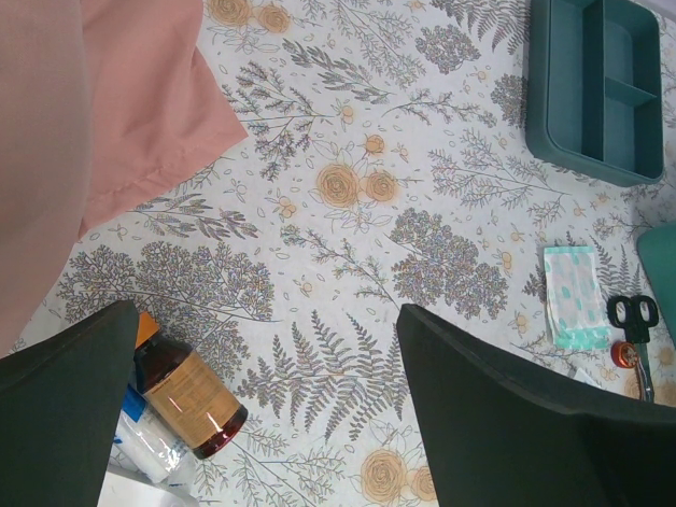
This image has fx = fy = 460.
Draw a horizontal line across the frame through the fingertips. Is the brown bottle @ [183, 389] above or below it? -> below
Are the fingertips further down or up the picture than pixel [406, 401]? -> up
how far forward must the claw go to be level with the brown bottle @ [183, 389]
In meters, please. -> 0.040 meters
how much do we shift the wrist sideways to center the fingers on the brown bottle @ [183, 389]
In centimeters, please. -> left by 5.6 centimeters
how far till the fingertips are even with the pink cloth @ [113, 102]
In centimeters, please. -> 22.2 centimeters
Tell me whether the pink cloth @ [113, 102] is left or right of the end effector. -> left
